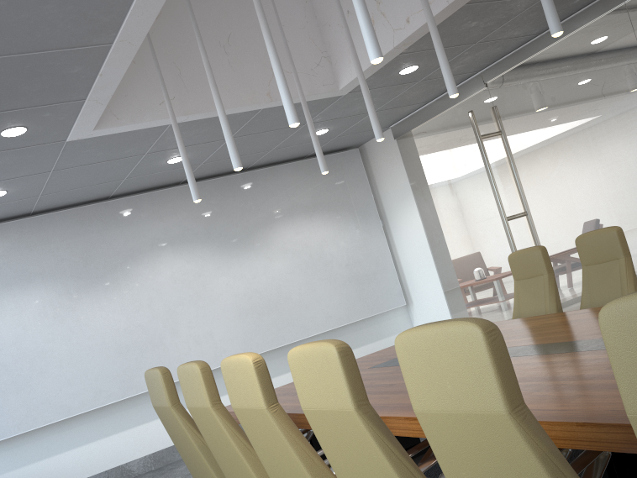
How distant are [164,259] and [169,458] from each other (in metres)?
2.56

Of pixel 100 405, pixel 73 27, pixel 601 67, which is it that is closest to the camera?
pixel 73 27

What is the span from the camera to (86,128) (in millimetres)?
6397

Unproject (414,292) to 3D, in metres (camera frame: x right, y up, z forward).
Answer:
(1.44, -0.81, 11.23)

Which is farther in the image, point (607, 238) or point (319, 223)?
point (319, 223)

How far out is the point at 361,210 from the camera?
11200mm

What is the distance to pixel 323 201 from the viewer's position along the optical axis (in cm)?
1092

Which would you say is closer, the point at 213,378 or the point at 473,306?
the point at 213,378

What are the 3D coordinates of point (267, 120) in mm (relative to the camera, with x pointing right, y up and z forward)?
(-556, 1288, 8153)

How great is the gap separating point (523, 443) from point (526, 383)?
160 cm

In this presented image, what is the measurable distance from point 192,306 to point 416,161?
3.66m

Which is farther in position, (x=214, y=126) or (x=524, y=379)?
(x=214, y=126)

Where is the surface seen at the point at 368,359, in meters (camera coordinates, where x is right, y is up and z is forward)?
(0.43, -1.02, 6.33)

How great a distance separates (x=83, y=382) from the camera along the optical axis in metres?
8.89

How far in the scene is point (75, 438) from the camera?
351 inches

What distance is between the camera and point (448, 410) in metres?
2.16

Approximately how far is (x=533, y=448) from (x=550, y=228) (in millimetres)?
7071

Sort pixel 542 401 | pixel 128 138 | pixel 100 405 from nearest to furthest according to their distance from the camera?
pixel 542 401, pixel 128 138, pixel 100 405

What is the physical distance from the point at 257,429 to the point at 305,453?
0.32 metres

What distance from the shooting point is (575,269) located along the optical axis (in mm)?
8478

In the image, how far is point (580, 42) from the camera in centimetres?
778

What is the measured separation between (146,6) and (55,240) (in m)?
5.33

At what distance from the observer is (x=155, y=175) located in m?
9.11
